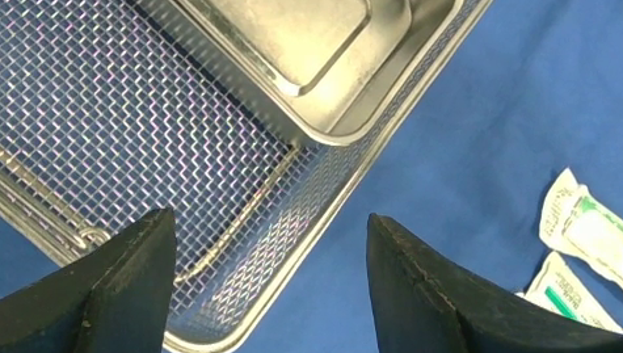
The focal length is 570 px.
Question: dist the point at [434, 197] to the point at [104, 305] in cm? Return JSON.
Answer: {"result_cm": 31.2}

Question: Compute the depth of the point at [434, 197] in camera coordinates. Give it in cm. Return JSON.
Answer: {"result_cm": 37.8}

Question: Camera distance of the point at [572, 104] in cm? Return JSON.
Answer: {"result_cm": 44.9}

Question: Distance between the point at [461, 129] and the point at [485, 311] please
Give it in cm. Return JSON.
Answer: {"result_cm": 32.7}

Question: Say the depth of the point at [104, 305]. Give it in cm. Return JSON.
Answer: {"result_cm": 8.7}

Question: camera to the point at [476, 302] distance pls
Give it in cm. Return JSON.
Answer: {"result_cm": 8.7}

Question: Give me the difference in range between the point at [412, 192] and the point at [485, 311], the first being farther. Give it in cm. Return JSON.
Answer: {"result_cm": 28.8}

